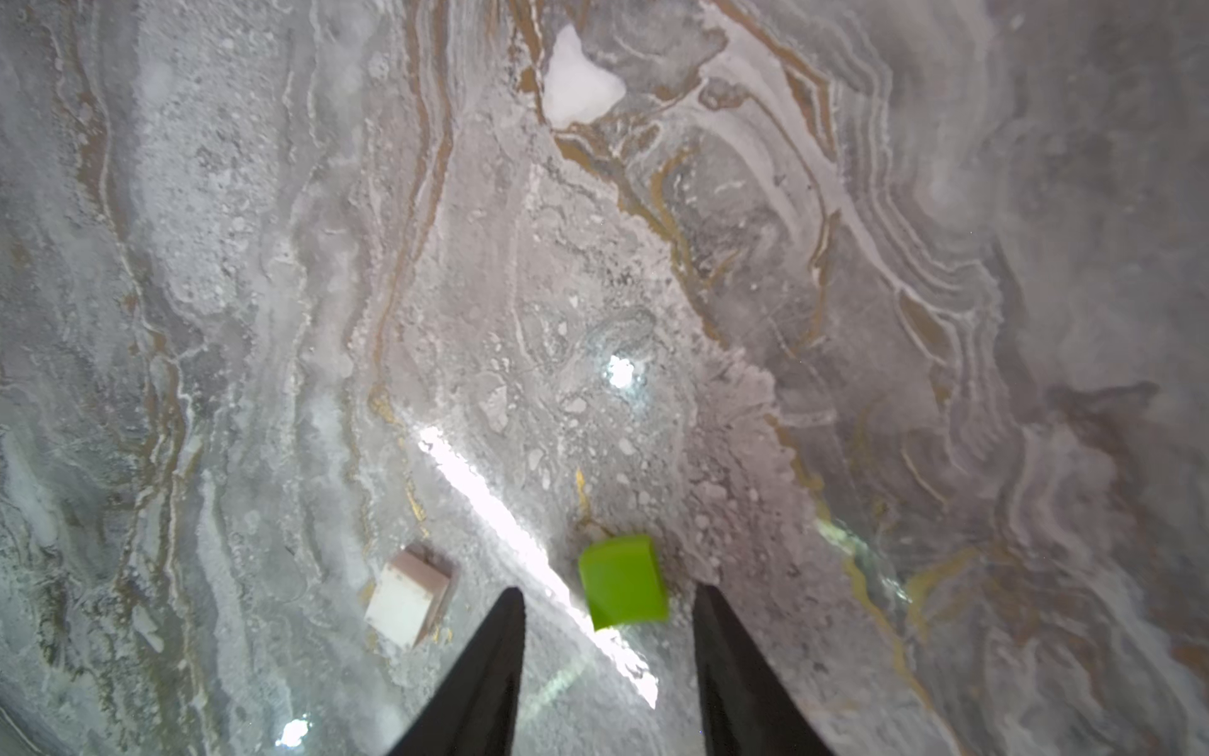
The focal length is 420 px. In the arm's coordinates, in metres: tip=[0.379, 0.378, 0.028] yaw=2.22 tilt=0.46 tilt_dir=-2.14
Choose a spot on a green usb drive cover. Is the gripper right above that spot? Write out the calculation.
Green usb drive cover: pixel (621, 579)
Where the gripper would land: (610, 602)
Gap right in the image: about 0.003 m
Gap up in the image: about 0.005 m
Image right, in the arm's axes = (cos(yaw), sin(yaw)) = (cos(2.22), sin(2.22)) = (-0.605, 0.797)
Image up, in the arm's axes = (-sin(yaw), cos(yaw)) = (-0.797, -0.605)
Move = gap right * image right + gap up * image up = 0.003 * (-0.605, 0.797) + 0.005 * (-0.797, -0.605) = (-0.006, -0.001) m
New position = tip + move = (0.379, 0.378) + (-0.006, -0.001) = (0.373, 0.377) m
Length of the move = sqrt((-0.006)^2 + (-0.001)^2) = 0.006 m
Lined up (within 0.02 m)? 0.006 < 0.02, so yes
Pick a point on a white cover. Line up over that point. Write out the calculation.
White cover: pixel (409, 598)
Where the gripper would land: (610, 602)
Gap right in the image: about -0.053 m
Gap up in the image: about -0.005 m
Image right, in the arm's axes = (cos(yaw), sin(yaw)) = (cos(2.22), sin(2.22)) = (-0.605, 0.797)
Image up, in the arm's axes = (-sin(yaw), cos(yaw)) = (-0.797, -0.605)
Move = gap right * image right + gap up * image up = -0.053 * (-0.605, 0.797) + (-0.005) * (-0.797, -0.605) = (0.036, -0.039) m
New position = tip + move = (0.379, 0.378) + (0.036, -0.039) = (0.415, 0.339) m
Length of the move = sqrt(0.036^2 + (-0.039)^2) = 0.053 m
Lined up before moving (within 0.02 m)? 0.053 >= 0.02, so no
